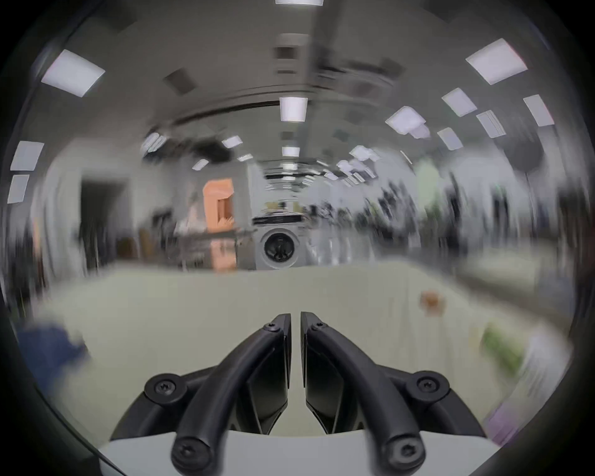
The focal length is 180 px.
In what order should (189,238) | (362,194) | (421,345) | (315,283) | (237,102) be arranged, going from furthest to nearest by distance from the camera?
(362,194)
(237,102)
(189,238)
(315,283)
(421,345)

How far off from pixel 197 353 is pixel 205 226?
79.11 inches

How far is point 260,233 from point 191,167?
5.97 metres

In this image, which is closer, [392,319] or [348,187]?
[392,319]

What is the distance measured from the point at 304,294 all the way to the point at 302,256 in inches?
55.49

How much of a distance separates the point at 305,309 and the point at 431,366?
1.331ft

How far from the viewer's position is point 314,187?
26.312ft

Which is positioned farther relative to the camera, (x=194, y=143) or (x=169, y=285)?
(x=194, y=143)

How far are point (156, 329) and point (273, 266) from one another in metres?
1.70

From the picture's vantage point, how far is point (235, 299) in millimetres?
614

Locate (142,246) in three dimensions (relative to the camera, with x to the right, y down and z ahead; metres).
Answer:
(-4.713, 0.259, 4.068)

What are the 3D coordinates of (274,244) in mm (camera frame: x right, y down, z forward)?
(-280, 82, 2200)

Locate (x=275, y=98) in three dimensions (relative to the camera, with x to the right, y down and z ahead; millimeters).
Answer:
(-596, -3698, 3780)

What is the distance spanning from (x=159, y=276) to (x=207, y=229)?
1.18m

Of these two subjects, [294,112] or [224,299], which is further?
[294,112]

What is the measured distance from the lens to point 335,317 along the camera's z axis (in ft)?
1.63

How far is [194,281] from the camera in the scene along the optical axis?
0.76 metres

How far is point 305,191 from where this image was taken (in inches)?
316.87

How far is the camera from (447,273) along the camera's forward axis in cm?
207.8

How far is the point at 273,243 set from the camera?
2163 mm

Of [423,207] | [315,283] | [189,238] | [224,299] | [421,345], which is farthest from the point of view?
[423,207]

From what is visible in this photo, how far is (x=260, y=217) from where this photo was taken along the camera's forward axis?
1966mm

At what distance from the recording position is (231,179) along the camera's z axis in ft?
21.44
